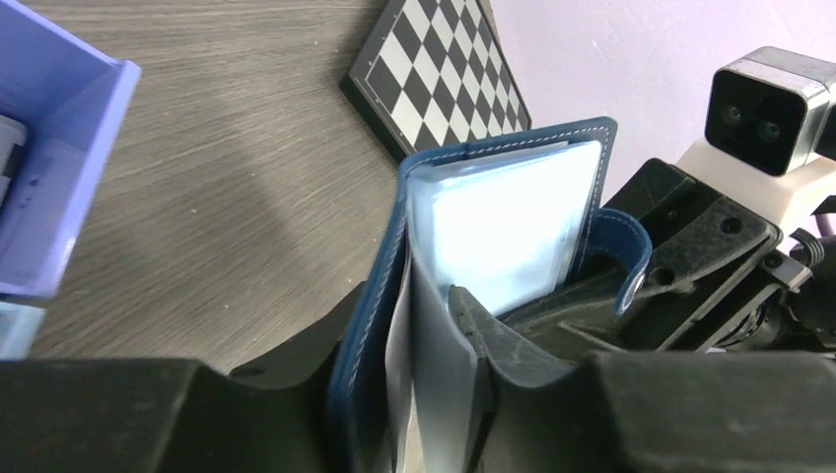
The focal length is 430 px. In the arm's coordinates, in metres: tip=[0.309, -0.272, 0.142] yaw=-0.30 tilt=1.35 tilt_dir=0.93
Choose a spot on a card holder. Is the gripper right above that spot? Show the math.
Card holder: at (358, 416)
Where the gripper would land: (207, 314)
Error right in the image ≈ -0.058 m, after correcting for the viewing angle (in raw pixels, the point is right of the landing spot)
Error up in the image ≈ -0.035 m
Image right, in the arm's axes = (cos(yaw), sin(yaw)) = (cos(-0.30), sin(-0.30)) = (0.955, -0.296)
Image up, in the arm's axes = (-sin(yaw), cos(yaw)) = (0.296, 0.955)
Move = error right × image right + error up × image up = -0.058 × (0.955, -0.296) + (-0.035) × (0.296, 0.955) = (-0.066, -0.016) m
Target = tip + move = (0.309, -0.272) + (-0.066, -0.016) = (0.243, -0.288) m
Distance to move = √((-0.066)² + (-0.016)²) = 0.068 m
Lined up (within 0.02 m)? 0.068 ≥ 0.02, so no
